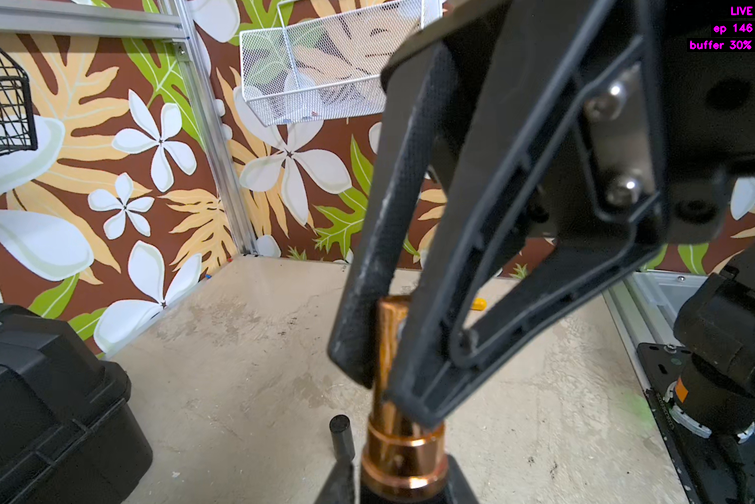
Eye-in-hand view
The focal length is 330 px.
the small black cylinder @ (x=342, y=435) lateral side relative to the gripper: left
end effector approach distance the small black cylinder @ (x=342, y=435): 16.0 cm
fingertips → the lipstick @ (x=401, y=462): 3.3 cm
